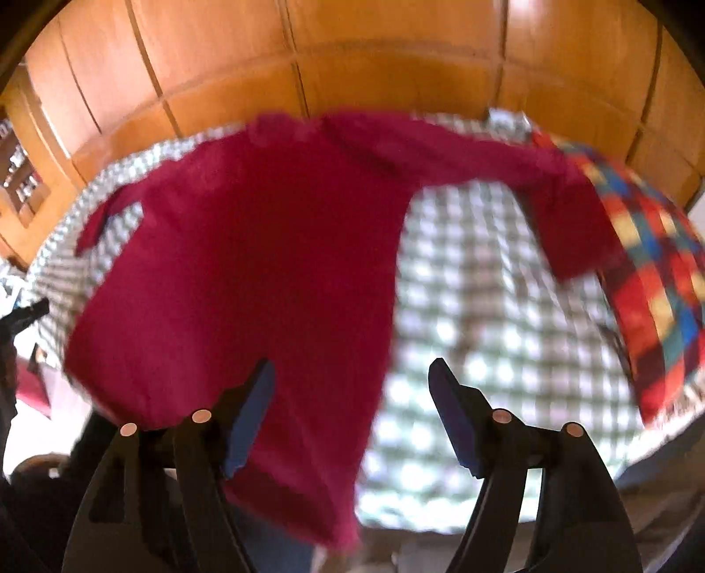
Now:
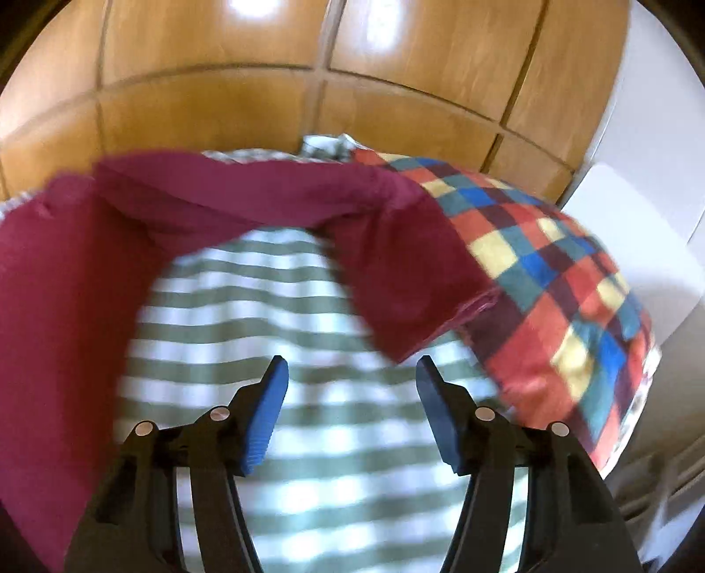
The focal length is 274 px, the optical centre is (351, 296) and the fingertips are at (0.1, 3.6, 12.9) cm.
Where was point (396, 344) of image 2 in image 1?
[563, 271]
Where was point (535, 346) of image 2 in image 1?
[642, 295]
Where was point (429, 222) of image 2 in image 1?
[587, 198]
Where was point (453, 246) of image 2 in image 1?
[601, 218]
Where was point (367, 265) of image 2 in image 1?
[549, 218]
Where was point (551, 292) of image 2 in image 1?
[658, 266]
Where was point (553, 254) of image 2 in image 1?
[665, 242]
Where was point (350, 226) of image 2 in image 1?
[539, 191]
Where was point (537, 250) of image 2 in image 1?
[654, 235]
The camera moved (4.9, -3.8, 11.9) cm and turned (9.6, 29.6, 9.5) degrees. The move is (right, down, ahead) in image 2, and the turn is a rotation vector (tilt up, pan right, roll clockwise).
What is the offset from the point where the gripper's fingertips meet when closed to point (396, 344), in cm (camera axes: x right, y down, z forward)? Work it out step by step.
Match in image 1: (563, 271)
Lens distortion: too large to triangulate
Depth ≈ 16.8 cm
Right of the camera = (x - centre x) * depth / focal length = (396 - 351) * 16.8 / 274 = 2.8 cm
Down from the camera = (y - centre y) * depth / focal length = (344 - 296) * 16.8 / 274 = 2.9 cm
From the fingertips = (right, down, depth) - fingertips = (2.8, 2.9, 16.8) - (0.1, 3.6, 12.9) = (2.7, -0.7, 3.9) cm
Would the fingertips close on that exact spot? no
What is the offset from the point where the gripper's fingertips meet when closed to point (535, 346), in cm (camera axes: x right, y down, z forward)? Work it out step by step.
Match in image 1: (642, 295)
Lens distortion: too large to triangulate
Depth ≈ 15.4 cm
Right of the camera ≈ 12.6 cm
Down from the camera ≈ 3.4 cm
From the fingertips = (right, down, depth) - fingertips = (12.6, 3.4, 15.4) - (0.1, 3.6, 12.9) = (12.5, -0.2, 2.5) cm
Would the fingertips close on that exact spot? no
